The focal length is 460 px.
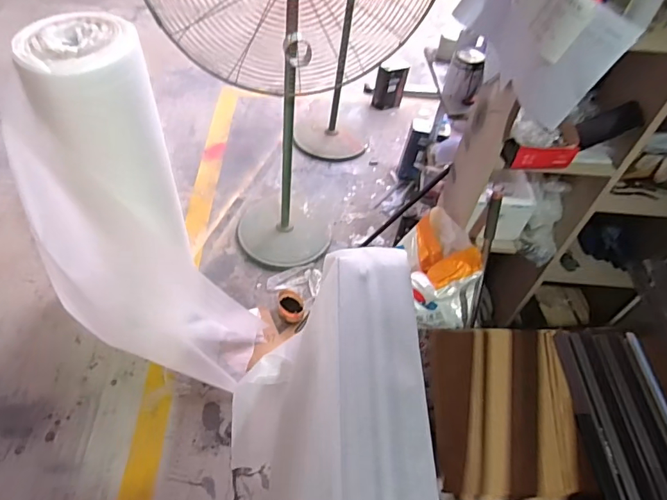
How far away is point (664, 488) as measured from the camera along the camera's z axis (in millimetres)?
681

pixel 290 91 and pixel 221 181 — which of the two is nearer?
pixel 290 91

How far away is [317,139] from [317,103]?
36.4cm

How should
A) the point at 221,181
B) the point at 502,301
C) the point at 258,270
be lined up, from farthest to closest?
1. the point at 221,181
2. the point at 258,270
3. the point at 502,301

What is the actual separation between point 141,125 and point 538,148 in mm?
960

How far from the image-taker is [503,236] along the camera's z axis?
4.420ft

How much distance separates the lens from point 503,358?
4.294 feet

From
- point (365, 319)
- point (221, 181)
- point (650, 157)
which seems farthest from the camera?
point (221, 181)

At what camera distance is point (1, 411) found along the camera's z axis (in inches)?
58.51

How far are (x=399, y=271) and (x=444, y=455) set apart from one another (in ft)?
2.290

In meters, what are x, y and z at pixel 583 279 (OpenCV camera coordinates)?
(0.789, 0.095, 1.542)

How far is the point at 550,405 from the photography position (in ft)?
4.328

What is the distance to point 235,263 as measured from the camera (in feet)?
6.540

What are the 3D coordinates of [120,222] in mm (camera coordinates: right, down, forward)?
(-630, -83, 1318)

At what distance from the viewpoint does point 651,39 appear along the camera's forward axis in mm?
1027

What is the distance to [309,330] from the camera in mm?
776

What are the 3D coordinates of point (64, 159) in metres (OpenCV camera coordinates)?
(-0.675, -0.228, 1.103)

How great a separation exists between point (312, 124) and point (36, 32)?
5.903ft

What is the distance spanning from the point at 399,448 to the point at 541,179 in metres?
0.976

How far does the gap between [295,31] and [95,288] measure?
3.321ft

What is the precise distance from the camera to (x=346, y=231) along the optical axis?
2158mm

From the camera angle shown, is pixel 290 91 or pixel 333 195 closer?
pixel 290 91
